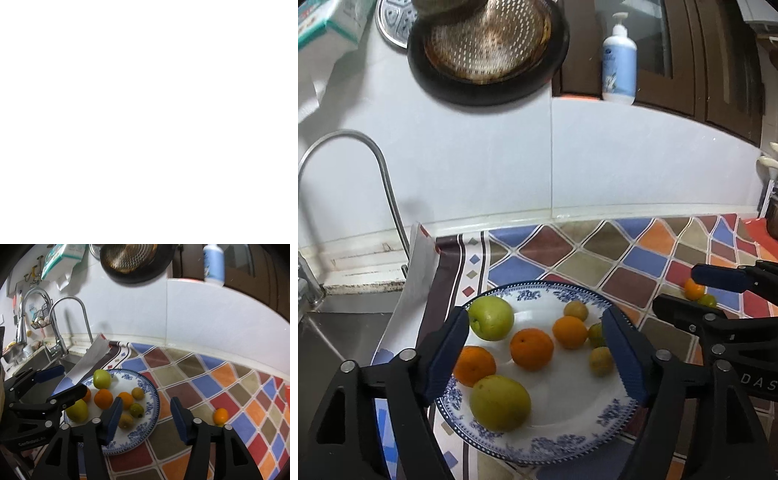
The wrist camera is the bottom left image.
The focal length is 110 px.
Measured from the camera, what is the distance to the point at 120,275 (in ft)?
0.736

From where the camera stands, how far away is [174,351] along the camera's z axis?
32.0cm

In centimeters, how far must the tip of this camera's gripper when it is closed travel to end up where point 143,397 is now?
10.6

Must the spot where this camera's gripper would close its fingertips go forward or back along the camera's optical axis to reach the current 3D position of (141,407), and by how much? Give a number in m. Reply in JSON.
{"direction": "forward", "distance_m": 0.068}

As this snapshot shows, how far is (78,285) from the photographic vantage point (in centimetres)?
30.1

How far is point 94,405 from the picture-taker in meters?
0.222

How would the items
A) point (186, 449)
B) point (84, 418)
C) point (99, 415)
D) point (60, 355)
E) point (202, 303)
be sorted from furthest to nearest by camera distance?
point (60, 355), point (202, 303), point (99, 415), point (84, 418), point (186, 449)

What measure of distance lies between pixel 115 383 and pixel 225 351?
33.1cm

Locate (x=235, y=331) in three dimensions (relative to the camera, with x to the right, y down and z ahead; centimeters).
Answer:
(25.2, -10.6, 22.9)

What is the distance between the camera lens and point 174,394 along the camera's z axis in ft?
0.804

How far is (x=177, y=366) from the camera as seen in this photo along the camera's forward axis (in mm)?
324

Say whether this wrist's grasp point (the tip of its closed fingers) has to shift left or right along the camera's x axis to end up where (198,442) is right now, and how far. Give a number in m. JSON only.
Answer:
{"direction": "right", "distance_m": 0.031}

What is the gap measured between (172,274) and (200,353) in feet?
0.861

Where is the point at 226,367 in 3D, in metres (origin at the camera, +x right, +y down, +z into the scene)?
(0.232, -0.005, 0.267)

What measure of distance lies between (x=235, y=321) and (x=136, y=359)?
0.330 meters

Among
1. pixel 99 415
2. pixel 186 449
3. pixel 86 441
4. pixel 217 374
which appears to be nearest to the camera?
pixel 86 441

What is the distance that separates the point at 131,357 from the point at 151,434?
0.859 feet

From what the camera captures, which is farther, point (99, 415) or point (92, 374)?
point (92, 374)

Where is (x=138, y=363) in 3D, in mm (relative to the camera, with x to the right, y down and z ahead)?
(-24, -16, 344)

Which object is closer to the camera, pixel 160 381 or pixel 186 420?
pixel 186 420

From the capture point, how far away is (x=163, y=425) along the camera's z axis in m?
0.188

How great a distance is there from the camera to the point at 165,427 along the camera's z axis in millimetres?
185

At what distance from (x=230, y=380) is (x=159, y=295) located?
0.320 m

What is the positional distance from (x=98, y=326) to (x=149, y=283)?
0.267m

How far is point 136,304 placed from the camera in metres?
0.300

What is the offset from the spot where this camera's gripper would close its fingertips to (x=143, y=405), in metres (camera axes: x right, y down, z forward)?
(-0.008, 0.037, 0.091)

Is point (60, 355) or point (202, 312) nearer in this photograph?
point (202, 312)
